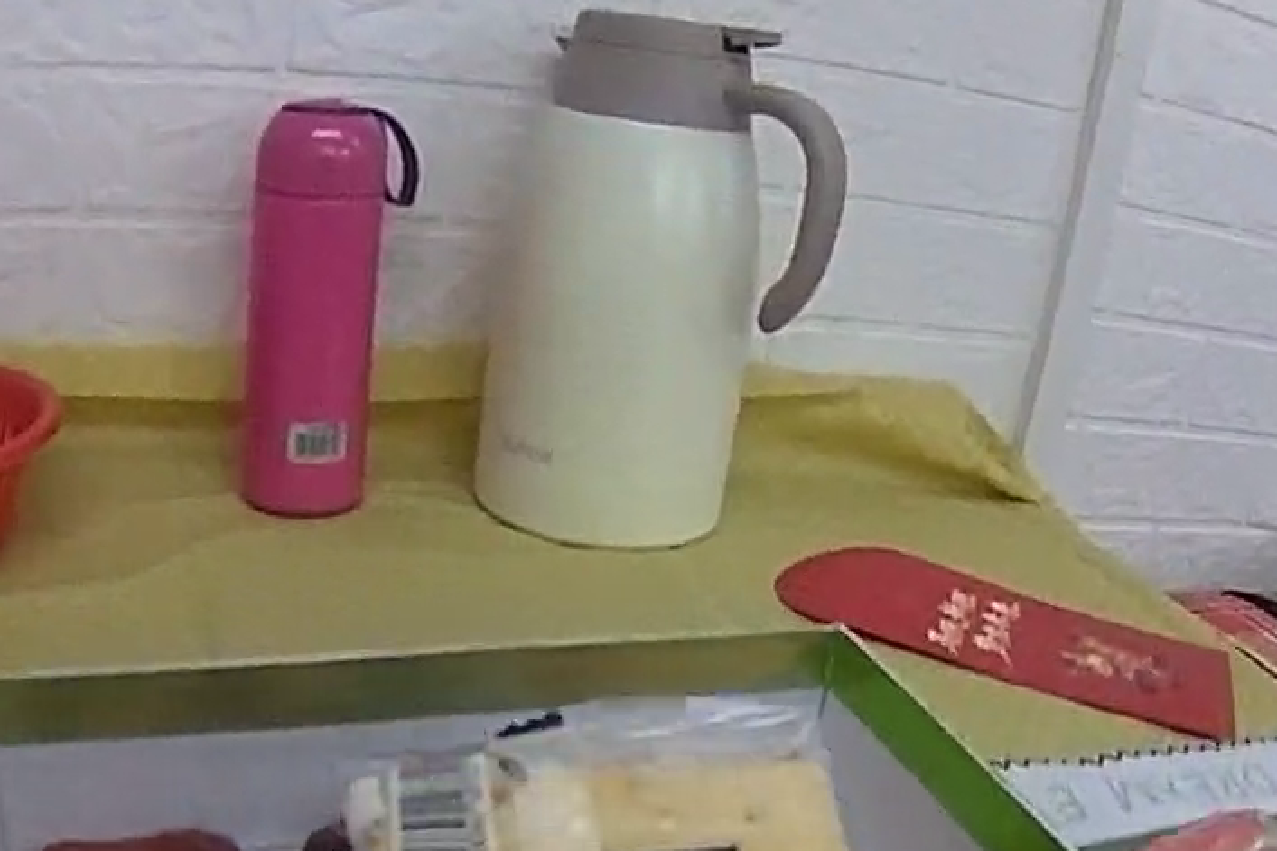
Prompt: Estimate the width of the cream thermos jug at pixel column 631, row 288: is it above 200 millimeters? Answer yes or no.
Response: No.

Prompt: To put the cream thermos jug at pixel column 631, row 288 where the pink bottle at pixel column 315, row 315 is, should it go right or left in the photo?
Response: left

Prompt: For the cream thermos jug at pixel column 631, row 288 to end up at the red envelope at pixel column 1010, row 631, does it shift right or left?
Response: right

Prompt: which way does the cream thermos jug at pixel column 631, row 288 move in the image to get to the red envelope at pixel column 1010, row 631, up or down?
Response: down

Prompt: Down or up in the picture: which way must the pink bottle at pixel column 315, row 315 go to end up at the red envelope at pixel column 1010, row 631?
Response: down

